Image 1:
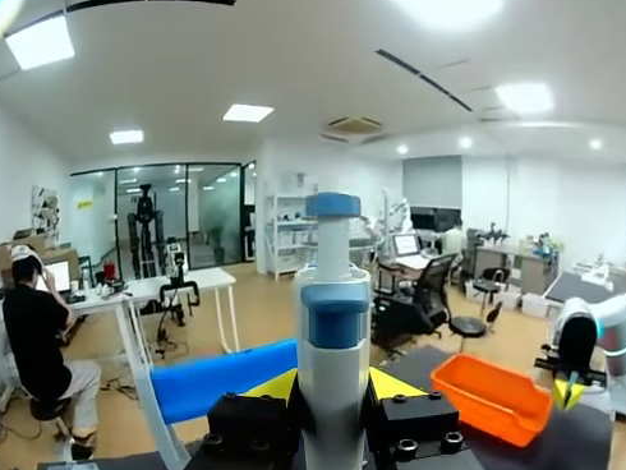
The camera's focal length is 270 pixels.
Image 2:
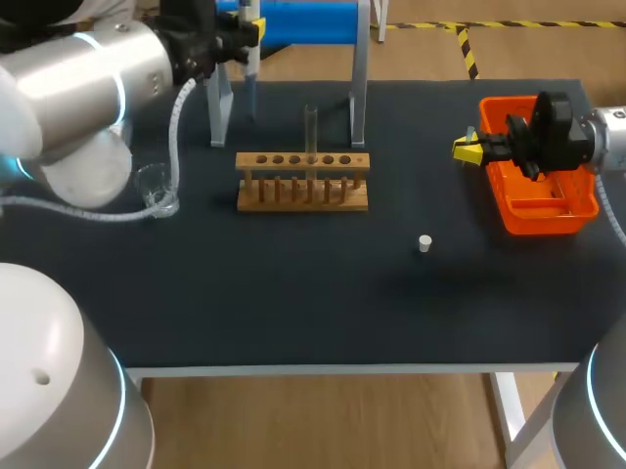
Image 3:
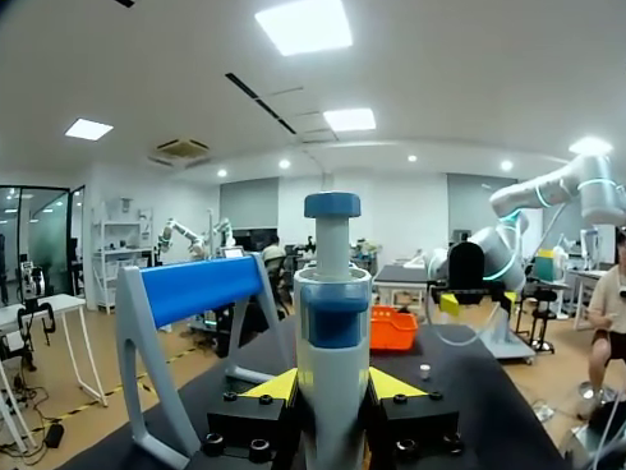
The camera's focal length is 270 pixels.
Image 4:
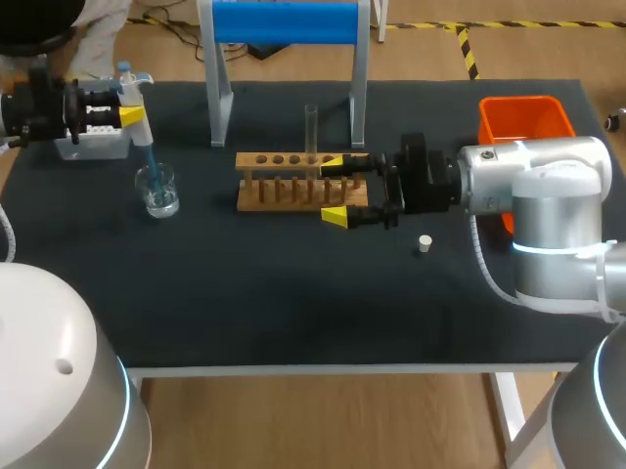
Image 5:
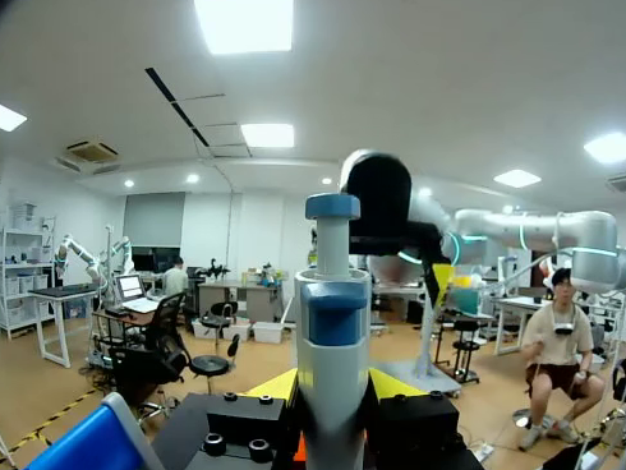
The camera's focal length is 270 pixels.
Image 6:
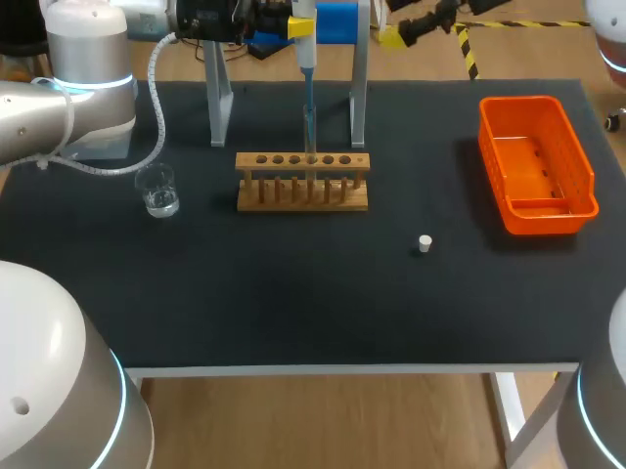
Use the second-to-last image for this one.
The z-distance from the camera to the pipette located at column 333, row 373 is 7.5 centimetres.
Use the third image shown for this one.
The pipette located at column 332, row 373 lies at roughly 8.6 centimetres from the camera.
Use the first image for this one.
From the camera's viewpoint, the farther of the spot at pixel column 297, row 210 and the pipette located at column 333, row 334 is the spot at pixel column 297, row 210.
